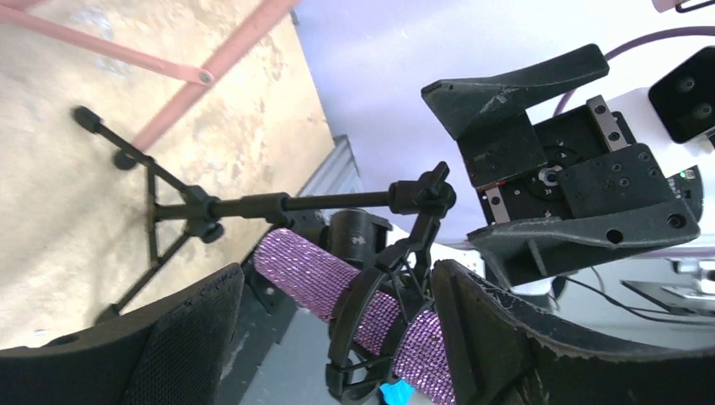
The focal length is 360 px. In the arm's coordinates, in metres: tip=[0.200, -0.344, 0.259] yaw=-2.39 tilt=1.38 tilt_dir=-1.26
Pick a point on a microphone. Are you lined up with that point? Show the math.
Microphone: at (314, 277)
Where the gripper would land if it went straight down: (18, 280)
Error right in the picture ≈ 0.065 m
Error up in the picture ≈ 0.002 m
Picture right, in the arm's axes = (cos(yaw), sin(yaw)) = (cos(-2.39), sin(-2.39)) = (-0.731, -0.683)
Picture up, in the arm's axes = (-sin(yaw), cos(yaw)) = (0.683, -0.731)
Move = error right × picture right + error up × picture up = 0.065 × (-0.731, -0.683) + 0.002 × (0.683, -0.731) = (-0.046, -0.046) m
New position = tip + move = (0.200, -0.344) + (-0.046, -0.046) = (0.154, -0.390) m
Distance to move = √((-0.046)² + (-0.046)²) = 0.065 m
Lined up (within 0.02 m)? 0.065 ≥ 0.02, so no
